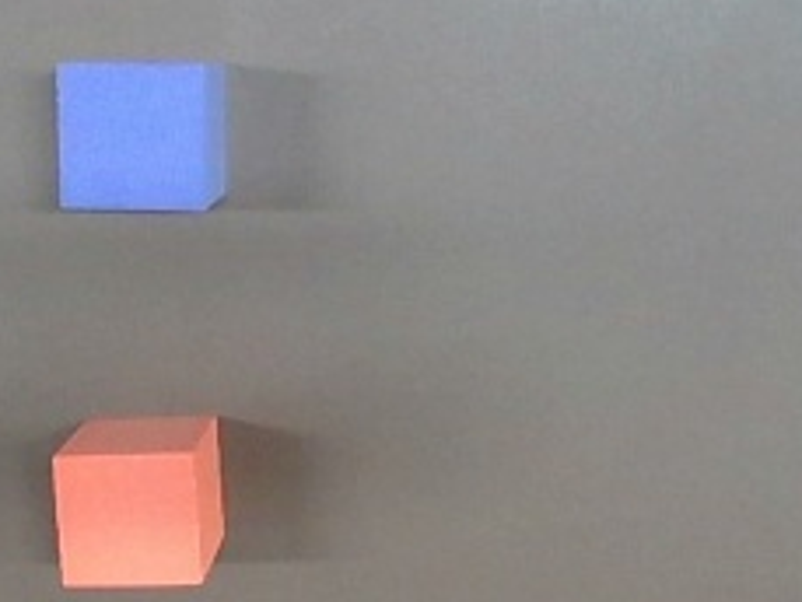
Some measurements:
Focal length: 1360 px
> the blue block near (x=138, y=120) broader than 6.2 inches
No
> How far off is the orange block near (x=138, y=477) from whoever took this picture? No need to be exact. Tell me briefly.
The camera is separated from the orange block near (x=138, y=477) by 23 inches.
